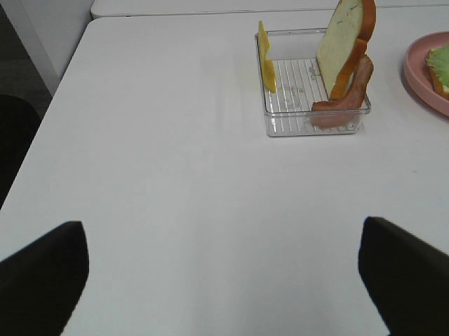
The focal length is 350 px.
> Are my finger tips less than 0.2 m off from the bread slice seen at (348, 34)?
nope
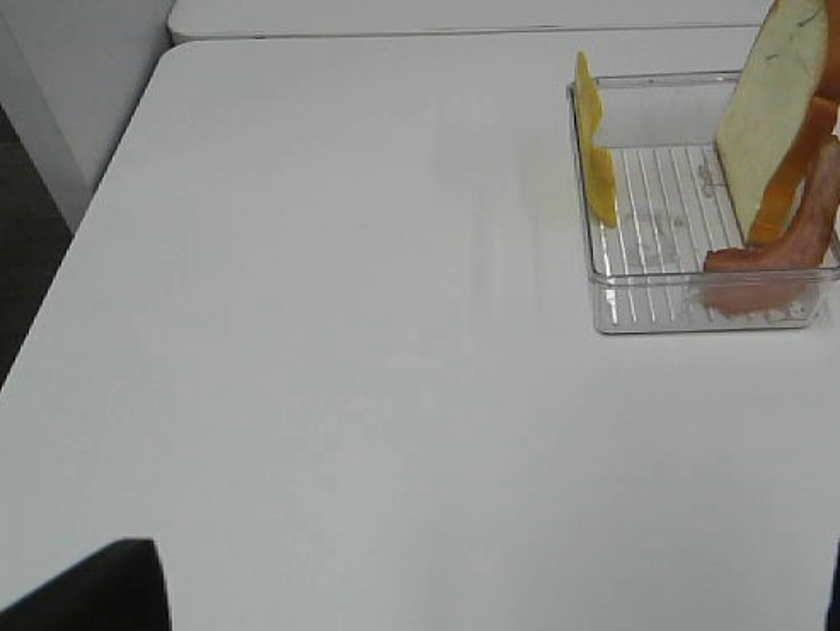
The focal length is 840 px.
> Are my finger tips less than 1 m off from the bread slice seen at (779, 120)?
yep
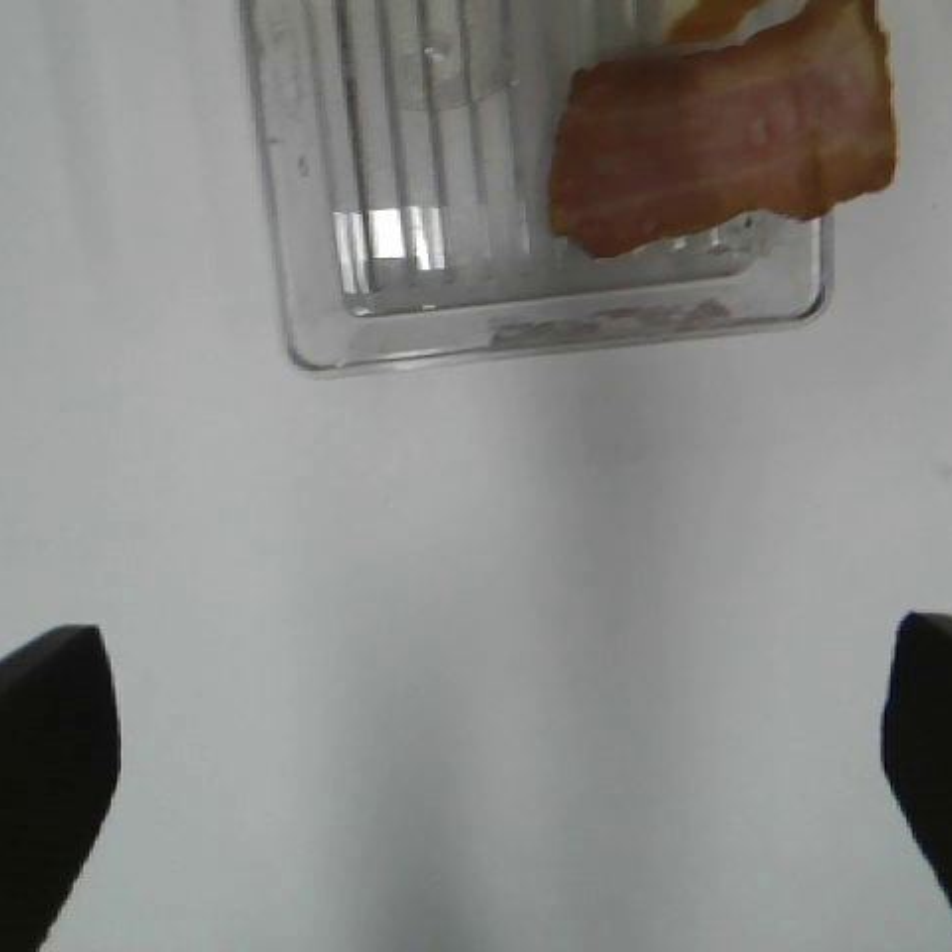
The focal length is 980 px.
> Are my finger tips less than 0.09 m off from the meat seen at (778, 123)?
nope
